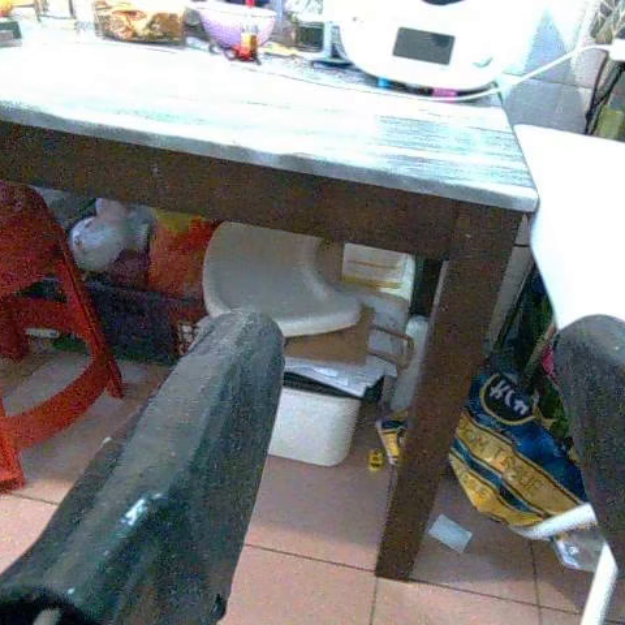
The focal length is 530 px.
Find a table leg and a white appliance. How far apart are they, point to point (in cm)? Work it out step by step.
Table leg: pixel (485, 233), depth ≈ 49.9 cm
White appliance: pixel (442, 44), depth ≈ 78.1 cm
Offset in the image plane ≈ 32.1 cm
Depth offset = 78.1 - 49.9 = 28.2 cm
Distance = √(offset in the image plane² + depth offset²) = √(32.1² + 28.2²) = 42.7 cm
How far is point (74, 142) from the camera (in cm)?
50.2
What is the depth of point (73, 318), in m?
1.04
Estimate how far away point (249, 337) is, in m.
0.09
